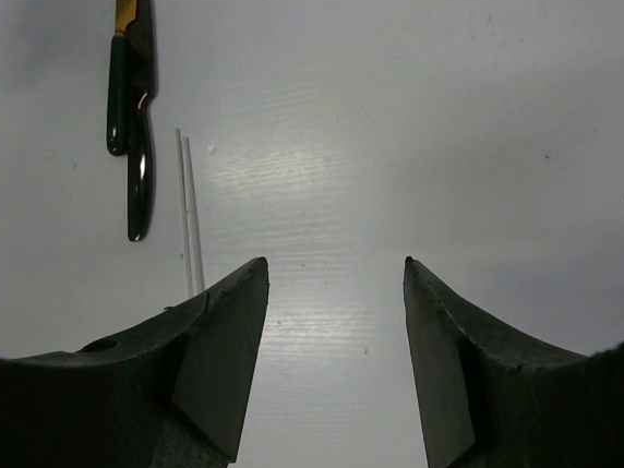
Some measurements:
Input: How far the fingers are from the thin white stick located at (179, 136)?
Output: 196 mm.
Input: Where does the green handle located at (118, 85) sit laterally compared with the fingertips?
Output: 154 mm to the left.
